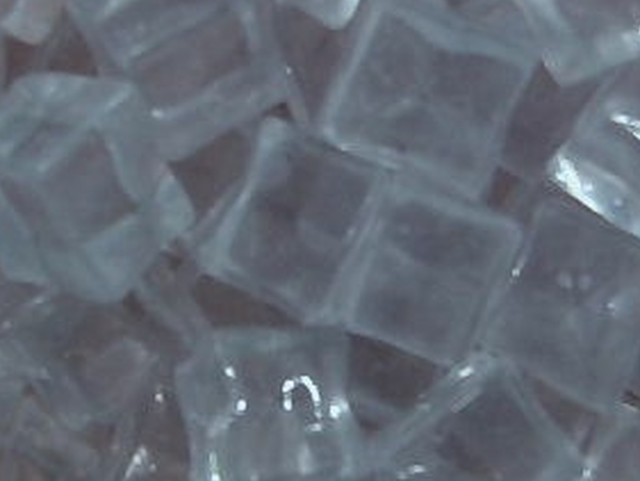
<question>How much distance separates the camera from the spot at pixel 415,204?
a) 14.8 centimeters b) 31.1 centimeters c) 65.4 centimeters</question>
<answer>a)</answer>
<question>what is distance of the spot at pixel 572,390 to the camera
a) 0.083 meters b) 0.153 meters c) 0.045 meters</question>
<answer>b)</answer>
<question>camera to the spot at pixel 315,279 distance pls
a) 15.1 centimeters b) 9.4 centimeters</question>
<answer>a)</answer>
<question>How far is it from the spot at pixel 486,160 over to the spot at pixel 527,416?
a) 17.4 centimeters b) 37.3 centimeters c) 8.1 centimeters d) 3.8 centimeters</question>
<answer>d)</answer>
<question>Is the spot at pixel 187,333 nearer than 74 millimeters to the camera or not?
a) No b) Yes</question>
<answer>a)</answer>
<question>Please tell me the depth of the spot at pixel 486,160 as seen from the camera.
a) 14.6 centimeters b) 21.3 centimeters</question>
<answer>a)</answer>
